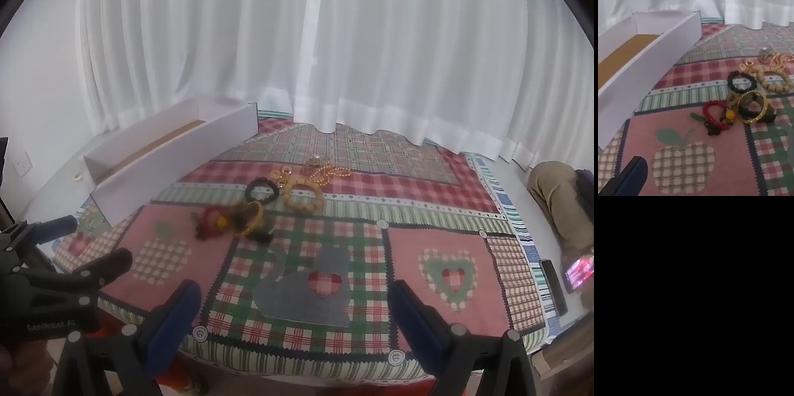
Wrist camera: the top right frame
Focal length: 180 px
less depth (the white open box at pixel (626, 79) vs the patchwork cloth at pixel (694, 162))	The patchwork cloth
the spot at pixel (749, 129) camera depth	0.322 metres
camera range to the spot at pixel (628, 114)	0.388 metres
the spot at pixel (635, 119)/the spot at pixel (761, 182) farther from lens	The spot at pixel (635, 119)
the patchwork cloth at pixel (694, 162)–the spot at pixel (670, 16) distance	0.510 metres
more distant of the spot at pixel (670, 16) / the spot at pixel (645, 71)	The spot at pixel (670, 16)
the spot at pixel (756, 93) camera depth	0.351 metres
